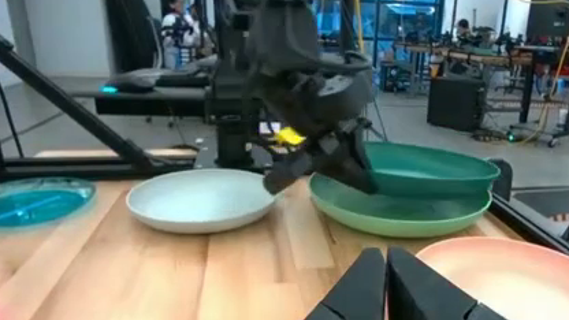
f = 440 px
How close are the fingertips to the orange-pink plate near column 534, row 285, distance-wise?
0.401m.
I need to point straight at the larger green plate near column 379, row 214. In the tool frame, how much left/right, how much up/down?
Right by 0.028m, down by 0.171m.
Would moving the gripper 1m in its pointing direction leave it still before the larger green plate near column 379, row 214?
No.
